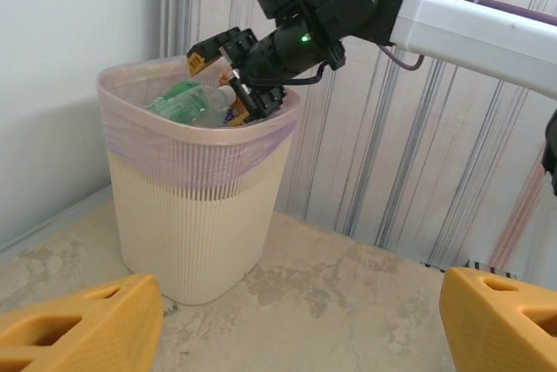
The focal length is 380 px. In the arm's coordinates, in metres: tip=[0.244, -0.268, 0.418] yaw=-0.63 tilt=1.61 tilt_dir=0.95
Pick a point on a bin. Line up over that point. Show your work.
Bin: pixel (191, 219)
Going straight down, the gripper lands: below the picture
Offset right in the picture ≈ -0.100 m
Offset up in the picture ≈ 0.322 m
Picture right, in the arm's axes = (cos(yaw), sin(yaw)) = (cos(-0.63), sin(-0.63)) = (0.808, -0.589)
Picture up, in the arm's axes = (-sin(yaw), cos(yaw)) = (0.589, 0.808)
Move = offset right · picture right + offset up · picture up = -0.100 · (0.808, -0.589) + 0.322 · (0.589, 0.808) = (0.109, 0.319) m
Goal = tip + move = (0.244, -0.268) + (0.109, 0.319) = (0.353, 0.051) m
Length of the move = √(0.109² + 0.319²) = 0.337 m
Already lined up (within 0.02 m)? 0.337 ≥ 0.02, so no
